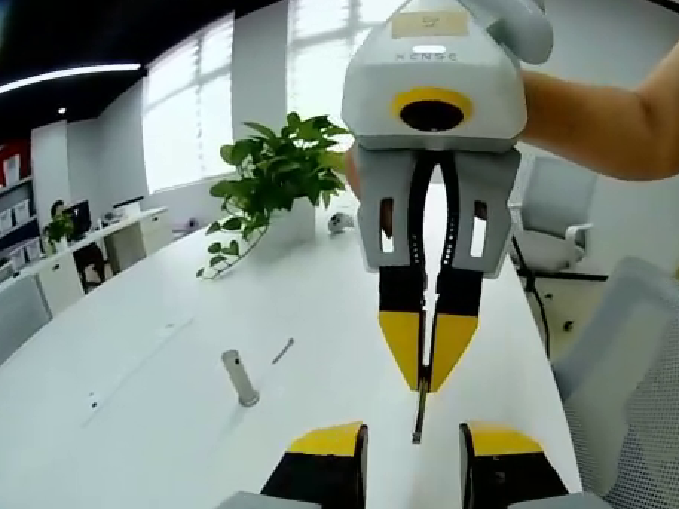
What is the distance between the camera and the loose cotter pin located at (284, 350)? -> 40.2 cm from the camera.
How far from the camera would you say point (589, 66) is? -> 140.1 cm from the camera.
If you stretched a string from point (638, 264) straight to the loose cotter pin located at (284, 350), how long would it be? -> It comes to 43.1 cm.
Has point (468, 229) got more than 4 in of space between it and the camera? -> yes
